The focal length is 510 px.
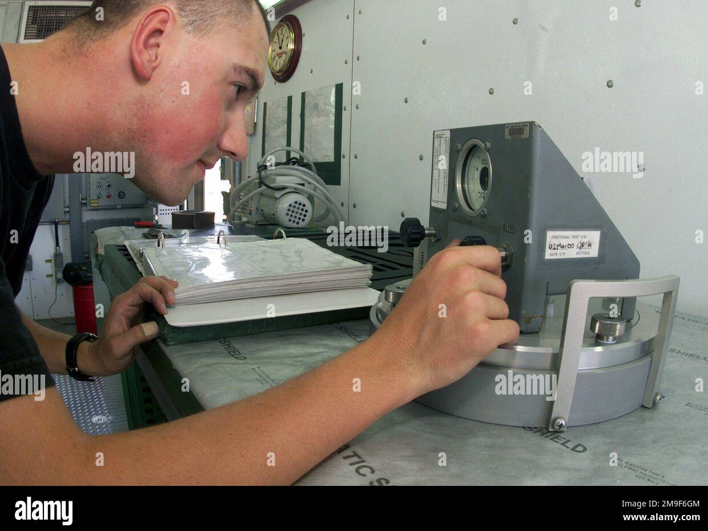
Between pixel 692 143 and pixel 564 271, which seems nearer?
pixel 564 271

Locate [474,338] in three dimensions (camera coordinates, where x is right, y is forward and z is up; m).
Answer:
(0.12, 0.52, -0.07)

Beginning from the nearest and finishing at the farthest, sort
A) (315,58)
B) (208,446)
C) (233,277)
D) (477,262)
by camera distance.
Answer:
(208,446) < (477,262) < (233,277) < (315,58)

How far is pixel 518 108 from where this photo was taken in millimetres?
1289

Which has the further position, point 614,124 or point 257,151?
point 257,151

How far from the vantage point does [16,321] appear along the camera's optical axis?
1.59ft

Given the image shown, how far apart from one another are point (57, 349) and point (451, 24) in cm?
131

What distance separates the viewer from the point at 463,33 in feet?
4.73

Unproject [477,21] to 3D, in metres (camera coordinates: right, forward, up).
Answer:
(0.33, 1.39, 0.66)

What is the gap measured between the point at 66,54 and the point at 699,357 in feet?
3.32

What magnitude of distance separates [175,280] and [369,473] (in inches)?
19.5

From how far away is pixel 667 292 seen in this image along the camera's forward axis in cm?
58

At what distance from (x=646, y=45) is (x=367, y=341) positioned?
2.96ft

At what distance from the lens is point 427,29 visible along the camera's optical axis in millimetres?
1598

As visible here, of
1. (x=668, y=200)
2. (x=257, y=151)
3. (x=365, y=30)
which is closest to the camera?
(x=668, y=200)

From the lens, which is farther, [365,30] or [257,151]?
[257,151]

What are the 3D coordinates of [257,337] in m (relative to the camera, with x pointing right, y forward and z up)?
(-0.16, 0.84, -0.12)

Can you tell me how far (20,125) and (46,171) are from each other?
0.14 meters

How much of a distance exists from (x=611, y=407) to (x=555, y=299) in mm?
217

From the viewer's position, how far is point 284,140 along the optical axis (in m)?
2.73

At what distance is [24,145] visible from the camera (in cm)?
71

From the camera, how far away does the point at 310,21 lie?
2396mm

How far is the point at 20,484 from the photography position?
0.45 meters
